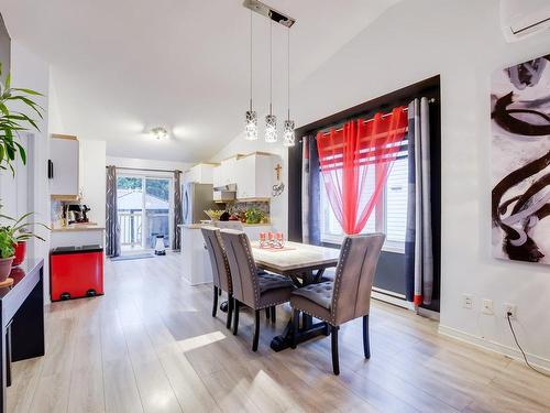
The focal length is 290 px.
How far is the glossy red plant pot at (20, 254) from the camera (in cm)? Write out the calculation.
Opposite edges: (21, 240), (18, 265)
Real size: about 16.0 cm
Size in pixels = sqrt((21 - 18)^2 + (265 - 240)^2) = 25 px
Depth = focal length * real size / size in pixels = 290 * 16.0 / 25 = 185.6 cm
